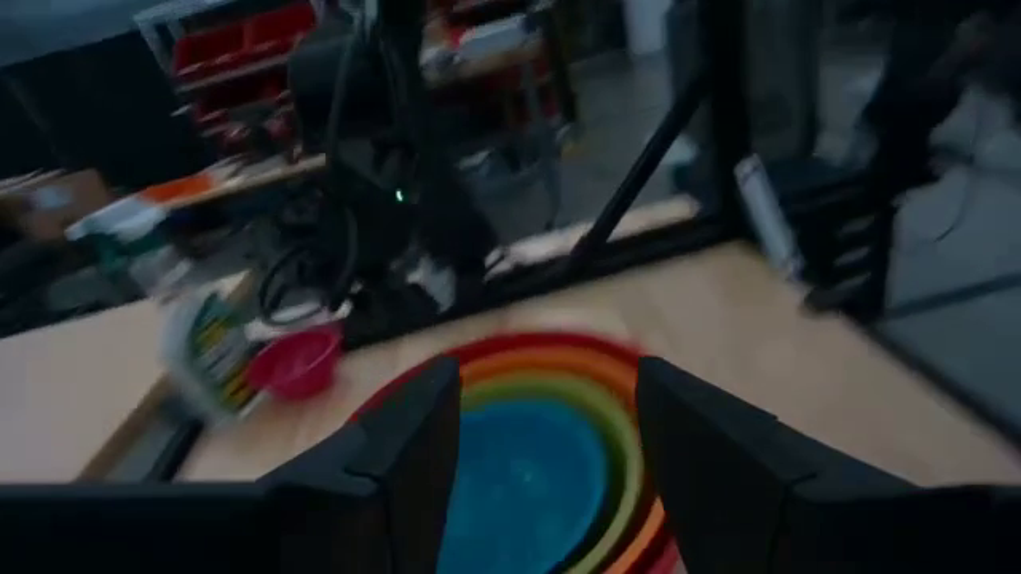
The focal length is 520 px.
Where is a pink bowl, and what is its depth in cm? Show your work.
Position in the image: (295, 362)
Edges: (248, 380), (340, 354)
Apparent size = sqrt((340 - 248)^2 + (380 - 354)^2) = 96 px
Physical size: about 11.1 cm
Depth = focal length * physical size / apparent size = 520 * 11.1 / 96 = 60.1 cm
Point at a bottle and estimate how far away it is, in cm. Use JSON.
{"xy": [200, 342], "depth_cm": 58.7}
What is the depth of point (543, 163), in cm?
330.2
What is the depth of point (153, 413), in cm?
65.5
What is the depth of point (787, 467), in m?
0.063
